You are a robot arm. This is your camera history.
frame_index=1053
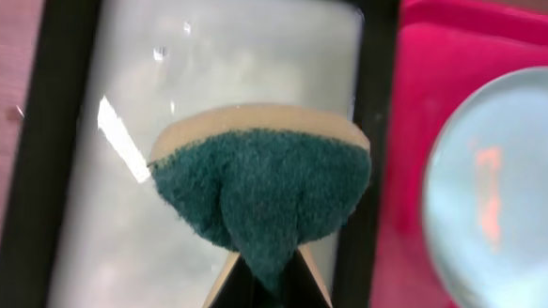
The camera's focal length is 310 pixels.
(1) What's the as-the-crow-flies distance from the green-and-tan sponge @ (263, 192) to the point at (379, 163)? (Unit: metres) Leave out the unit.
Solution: 0.117
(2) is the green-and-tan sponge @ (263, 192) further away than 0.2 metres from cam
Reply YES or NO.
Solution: NO.
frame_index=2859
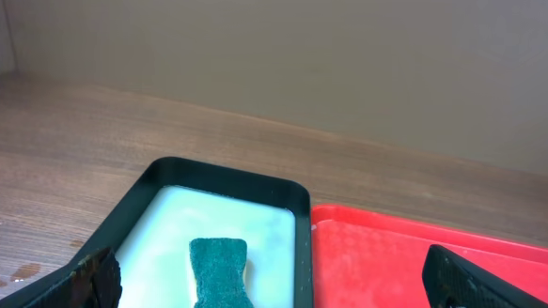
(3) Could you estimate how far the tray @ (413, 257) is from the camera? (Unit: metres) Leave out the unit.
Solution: 0.353
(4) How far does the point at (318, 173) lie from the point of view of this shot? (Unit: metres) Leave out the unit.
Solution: 0.480
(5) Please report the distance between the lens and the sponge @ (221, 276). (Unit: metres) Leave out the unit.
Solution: 0.250
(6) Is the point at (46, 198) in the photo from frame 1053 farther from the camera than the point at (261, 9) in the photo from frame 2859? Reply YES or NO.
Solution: NO.
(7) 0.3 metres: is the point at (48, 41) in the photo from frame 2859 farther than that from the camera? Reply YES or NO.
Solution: YES.
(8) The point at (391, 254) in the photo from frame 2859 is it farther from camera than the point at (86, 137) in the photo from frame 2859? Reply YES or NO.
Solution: NO.
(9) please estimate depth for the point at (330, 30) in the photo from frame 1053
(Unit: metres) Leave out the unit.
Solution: 0.209
